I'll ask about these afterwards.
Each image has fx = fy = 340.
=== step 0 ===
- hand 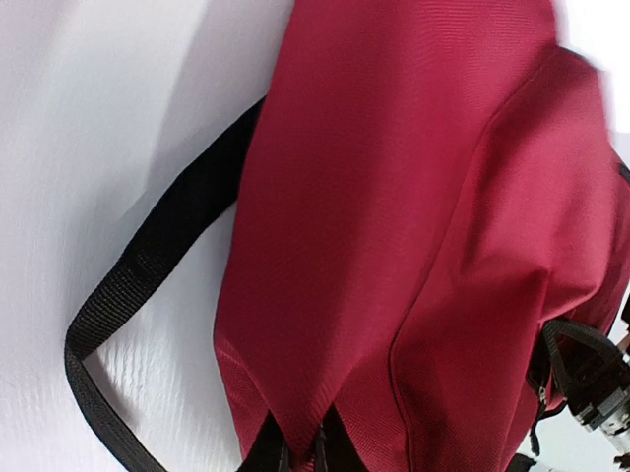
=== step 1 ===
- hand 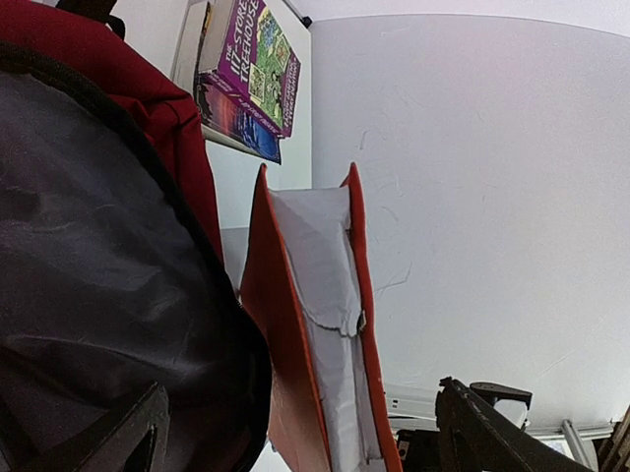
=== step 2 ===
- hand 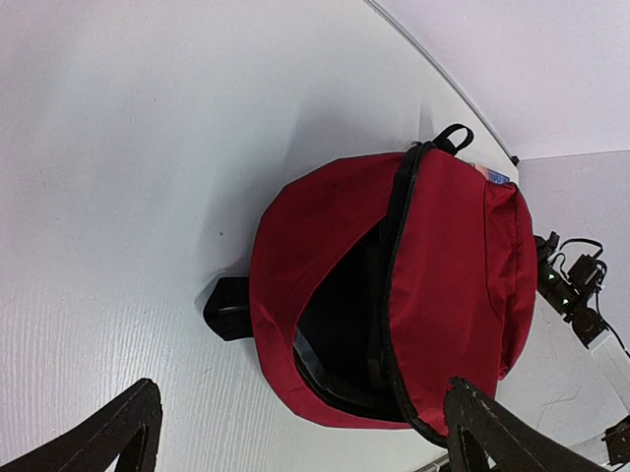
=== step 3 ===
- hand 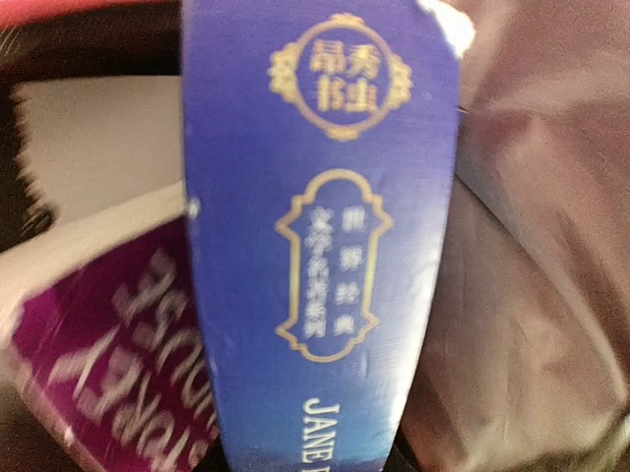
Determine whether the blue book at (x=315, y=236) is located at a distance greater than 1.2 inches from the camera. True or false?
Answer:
true
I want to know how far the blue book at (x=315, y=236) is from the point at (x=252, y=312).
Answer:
0.6 inches
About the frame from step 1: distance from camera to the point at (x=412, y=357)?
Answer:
29.6 inches
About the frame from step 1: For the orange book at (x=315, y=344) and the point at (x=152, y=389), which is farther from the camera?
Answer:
the orange book at (x=315, y=344)
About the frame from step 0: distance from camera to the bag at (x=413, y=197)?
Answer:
5.0 inches
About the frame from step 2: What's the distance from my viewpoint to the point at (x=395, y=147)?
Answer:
16.6 inches
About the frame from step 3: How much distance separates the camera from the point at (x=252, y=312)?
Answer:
1.9 inches
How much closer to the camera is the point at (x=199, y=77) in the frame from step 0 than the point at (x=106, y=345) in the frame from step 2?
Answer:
3.8 inches
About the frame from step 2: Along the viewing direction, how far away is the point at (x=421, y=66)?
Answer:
19.0 inches
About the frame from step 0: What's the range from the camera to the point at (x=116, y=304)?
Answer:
4.0 inches
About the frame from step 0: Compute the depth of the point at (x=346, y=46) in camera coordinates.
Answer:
4.2 inches
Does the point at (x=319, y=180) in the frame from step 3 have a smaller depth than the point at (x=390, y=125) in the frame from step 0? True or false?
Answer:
true
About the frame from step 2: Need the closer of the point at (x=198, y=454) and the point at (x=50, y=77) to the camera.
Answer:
the point at (x=50, y=77)
